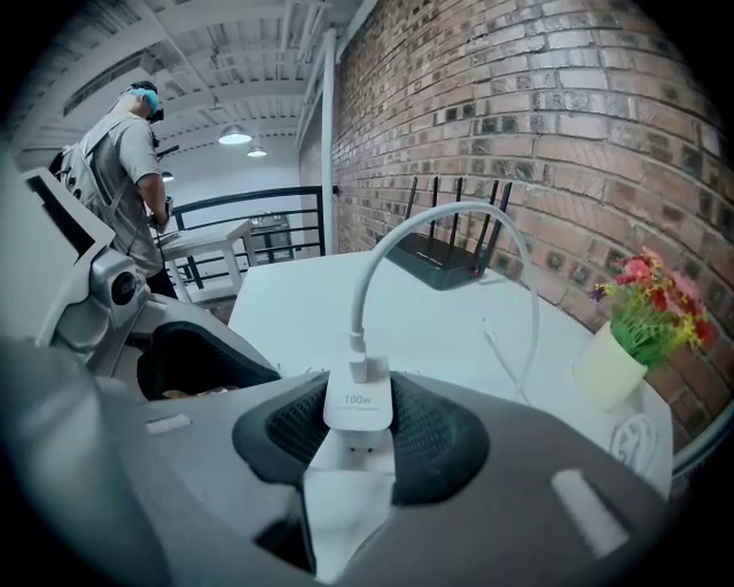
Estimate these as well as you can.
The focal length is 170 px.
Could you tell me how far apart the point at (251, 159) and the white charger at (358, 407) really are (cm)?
533.1 centimetres
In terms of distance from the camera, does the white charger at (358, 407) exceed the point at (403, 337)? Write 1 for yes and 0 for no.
0
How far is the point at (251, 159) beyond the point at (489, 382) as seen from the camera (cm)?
306.7 centimetres
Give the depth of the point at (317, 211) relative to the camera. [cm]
155.4 centimetres
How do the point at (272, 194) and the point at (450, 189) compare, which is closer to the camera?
the point at (450, 189)
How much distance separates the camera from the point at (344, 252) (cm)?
165.9 centimetres
